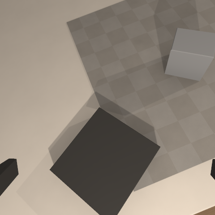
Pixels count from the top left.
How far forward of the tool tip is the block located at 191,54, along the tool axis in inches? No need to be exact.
8
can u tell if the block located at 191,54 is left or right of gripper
right
